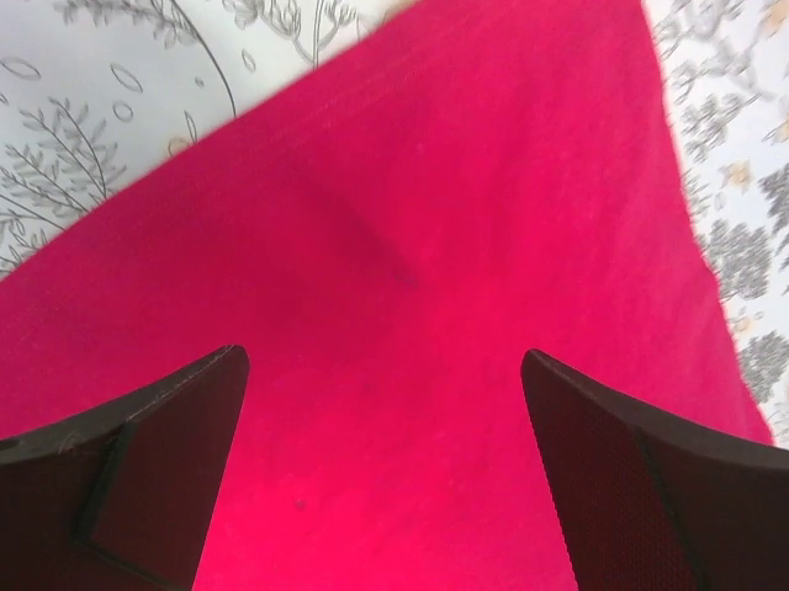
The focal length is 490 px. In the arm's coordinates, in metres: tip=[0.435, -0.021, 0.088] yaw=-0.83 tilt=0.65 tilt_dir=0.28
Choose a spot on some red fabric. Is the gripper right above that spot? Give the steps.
Red fabric: pixel (456, 200)
Spot straight below the gripper: (330, 294)
Error right in the image: about 0.058 m
Error up in the image: about 0.040 m
Image right, in the arm's axes = (cos(yaw), sin(yaw)) = (cos(-0.83), sin(-0.83)) = (0.675, -0.738)
Image up, in the arm's axes = (-sin(yaw), cos(yaw)) = (0.738, 0.675)
Move = error right * image right + error up * image up = 0.058 * (0.675, -0.738) + 0.040 * (0.738, 0.675) = (0.069, -0.016) m
Target = tip + move = (0.435, -0.021) + (0.069, -0.016) = (0.504, -0.037) m
Distance to move = sqrt(0.069^2 + (-0.016)^2) = 0.071 m
Lined up (within 0.02 m)? 0.071 >= 0.02, so no
